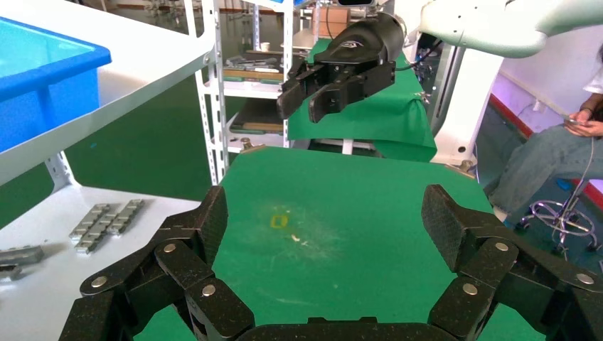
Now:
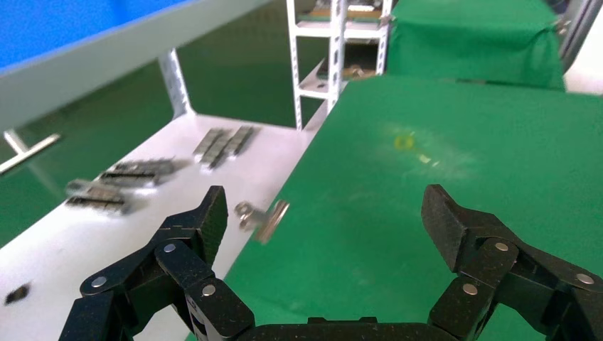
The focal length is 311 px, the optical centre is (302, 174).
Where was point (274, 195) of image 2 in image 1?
hidden
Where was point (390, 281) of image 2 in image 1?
out of view
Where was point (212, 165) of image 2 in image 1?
[90, 249]
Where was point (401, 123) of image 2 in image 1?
[279, 200]
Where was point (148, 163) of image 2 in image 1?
[9, 253]
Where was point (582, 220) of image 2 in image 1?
[416, 291]
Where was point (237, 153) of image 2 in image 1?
[122, 232]
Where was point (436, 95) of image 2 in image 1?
[315, 168]
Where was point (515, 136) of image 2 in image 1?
[376, 209]
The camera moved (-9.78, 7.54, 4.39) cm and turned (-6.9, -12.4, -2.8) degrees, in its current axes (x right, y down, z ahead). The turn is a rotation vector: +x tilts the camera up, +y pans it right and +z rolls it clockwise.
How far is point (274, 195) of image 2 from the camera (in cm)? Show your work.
Match in image 1: hidden, so can't triangulate
Estimated depth ≈ 62.5 cm
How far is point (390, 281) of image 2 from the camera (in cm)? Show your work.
Match in image 1: out of view, so can't triangulate
Estimated depth ≈ 34.9 cm
